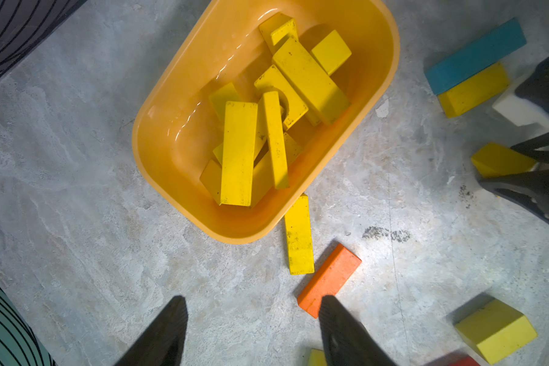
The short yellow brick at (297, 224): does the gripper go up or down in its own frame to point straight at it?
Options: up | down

down

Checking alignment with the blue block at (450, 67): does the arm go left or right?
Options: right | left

right

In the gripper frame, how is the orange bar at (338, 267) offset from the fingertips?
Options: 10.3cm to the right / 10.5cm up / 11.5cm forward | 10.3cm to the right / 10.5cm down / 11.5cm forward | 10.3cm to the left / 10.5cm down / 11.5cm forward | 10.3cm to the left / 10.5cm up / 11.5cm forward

10.3cm to the right / 10.5cm down / 11.5cm forward

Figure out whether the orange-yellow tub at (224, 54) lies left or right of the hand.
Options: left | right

left

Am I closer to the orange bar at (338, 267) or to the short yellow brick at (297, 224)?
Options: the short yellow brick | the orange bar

the short yellow brick

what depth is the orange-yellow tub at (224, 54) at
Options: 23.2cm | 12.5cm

23.2cm

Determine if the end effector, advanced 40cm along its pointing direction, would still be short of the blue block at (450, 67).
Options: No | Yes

No

